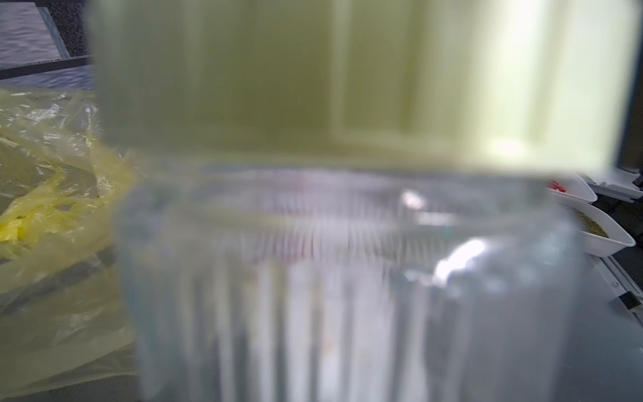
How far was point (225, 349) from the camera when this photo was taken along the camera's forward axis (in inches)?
6.24

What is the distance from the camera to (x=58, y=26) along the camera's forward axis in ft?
1.413

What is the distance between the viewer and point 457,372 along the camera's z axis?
0.132 metres

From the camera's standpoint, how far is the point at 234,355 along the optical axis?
2.85 inches
